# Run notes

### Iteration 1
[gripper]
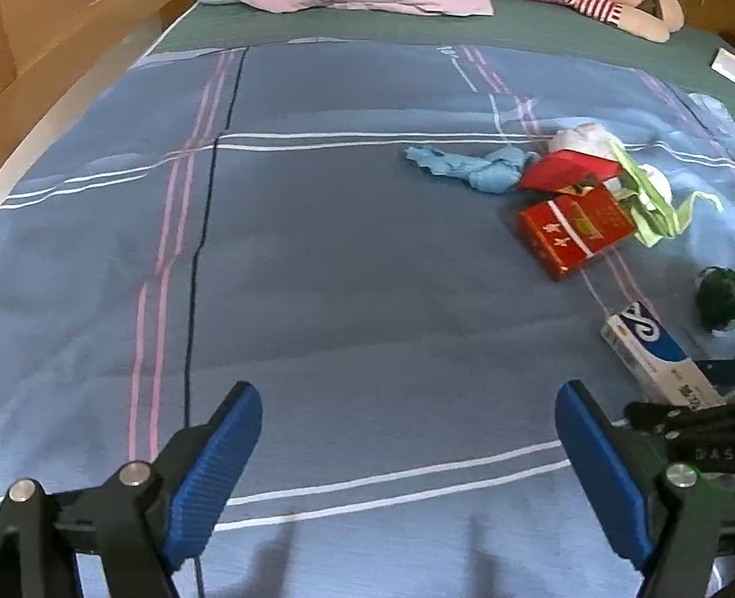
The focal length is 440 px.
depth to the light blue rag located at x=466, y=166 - 34.6 centimetres
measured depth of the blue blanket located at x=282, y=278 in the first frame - 29.2 centimetres

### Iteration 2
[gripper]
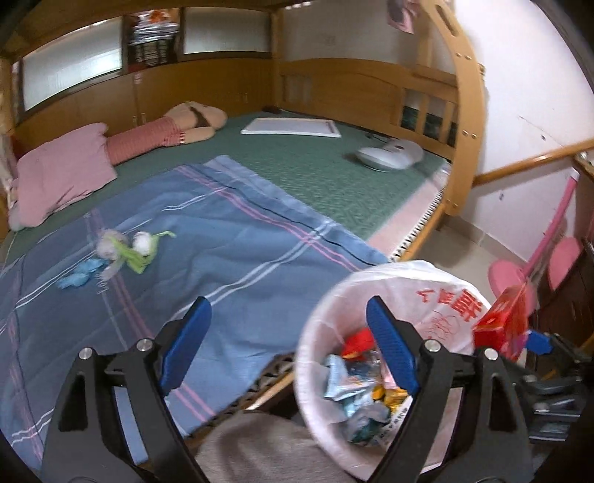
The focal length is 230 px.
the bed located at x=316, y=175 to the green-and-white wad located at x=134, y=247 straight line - 53.1 centimetres
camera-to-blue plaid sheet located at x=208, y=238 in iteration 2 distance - 42.9 centimetres
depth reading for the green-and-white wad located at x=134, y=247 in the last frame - 37.5 centimetres

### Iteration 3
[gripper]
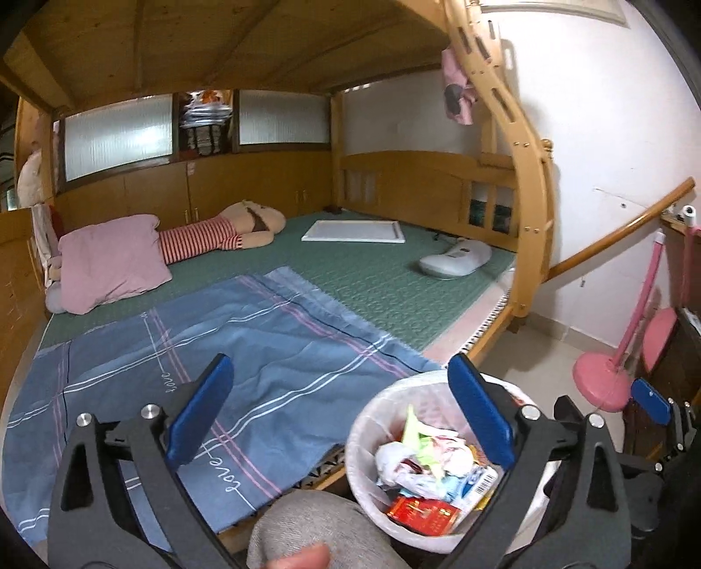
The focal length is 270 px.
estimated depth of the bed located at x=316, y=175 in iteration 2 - 67.2 centimetres
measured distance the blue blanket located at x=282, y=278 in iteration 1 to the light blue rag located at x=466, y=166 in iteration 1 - 17.8 centimetres
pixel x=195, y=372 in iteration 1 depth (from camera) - 24.8 centimetres
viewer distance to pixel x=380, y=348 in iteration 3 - 55.8 centimetres
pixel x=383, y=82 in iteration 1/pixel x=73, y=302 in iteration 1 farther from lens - pixel x=383, y=82 in iteration 1
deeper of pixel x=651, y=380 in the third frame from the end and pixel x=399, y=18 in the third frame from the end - pixel x=399, y=18 in the third frame from the end
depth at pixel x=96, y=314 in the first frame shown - 26.6 centimetres
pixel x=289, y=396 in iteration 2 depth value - 26.3 centimetres
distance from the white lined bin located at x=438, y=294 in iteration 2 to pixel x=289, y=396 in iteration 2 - 26.1 centimetres
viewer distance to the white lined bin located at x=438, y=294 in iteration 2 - 27.6 centimetres
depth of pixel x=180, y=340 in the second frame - 7.6 centimetres
